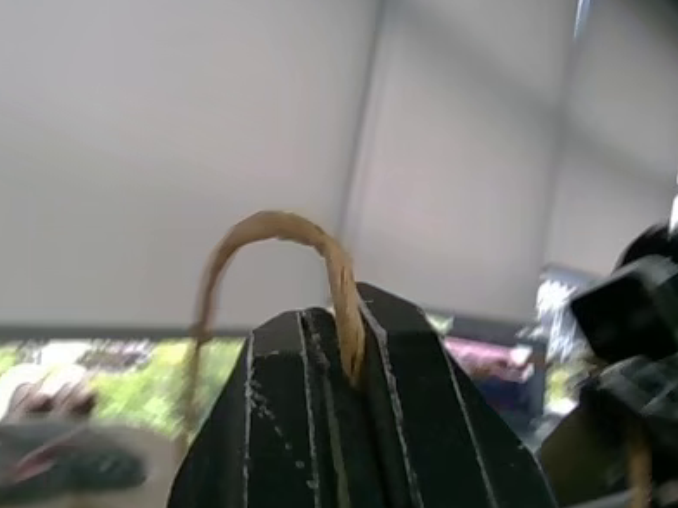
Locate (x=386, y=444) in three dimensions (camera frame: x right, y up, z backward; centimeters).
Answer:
(0.4, -1.7, -6.2)

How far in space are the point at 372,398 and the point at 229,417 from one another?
0.014 m

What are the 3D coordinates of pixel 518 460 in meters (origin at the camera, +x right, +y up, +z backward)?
(0.016, -0.019, -0.063)

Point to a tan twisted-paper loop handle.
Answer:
(274, 228)

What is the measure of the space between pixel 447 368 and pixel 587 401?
0.236 meters

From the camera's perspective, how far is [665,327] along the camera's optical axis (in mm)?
281

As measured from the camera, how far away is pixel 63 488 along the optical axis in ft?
2.126

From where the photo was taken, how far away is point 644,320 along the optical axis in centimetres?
28.6

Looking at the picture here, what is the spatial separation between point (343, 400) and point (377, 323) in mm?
11

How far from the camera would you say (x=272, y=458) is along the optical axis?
0.060m

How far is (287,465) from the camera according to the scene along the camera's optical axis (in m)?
0.060

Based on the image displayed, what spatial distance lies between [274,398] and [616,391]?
237 mm

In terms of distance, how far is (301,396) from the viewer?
0.068 meters

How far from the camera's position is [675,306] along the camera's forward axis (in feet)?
0.933

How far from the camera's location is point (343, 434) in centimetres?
6.4
